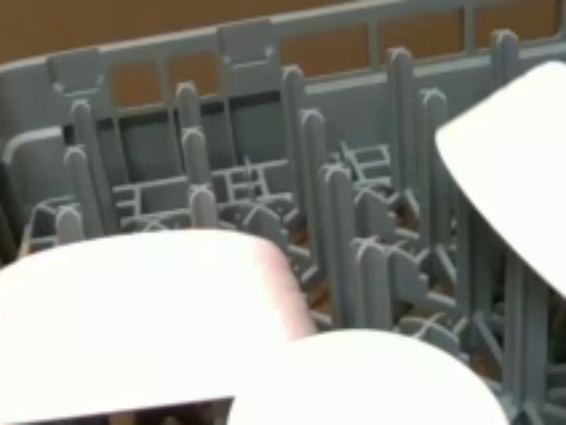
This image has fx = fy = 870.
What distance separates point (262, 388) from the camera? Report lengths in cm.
About 19.1 cm.
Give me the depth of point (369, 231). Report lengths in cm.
About 42.4 cm.
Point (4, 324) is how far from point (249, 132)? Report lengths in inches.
About 10.2 in.
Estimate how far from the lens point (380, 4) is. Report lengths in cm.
About 46.7 cm.
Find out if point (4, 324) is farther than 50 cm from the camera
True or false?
False.
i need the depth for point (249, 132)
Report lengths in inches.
About 19.3 in.
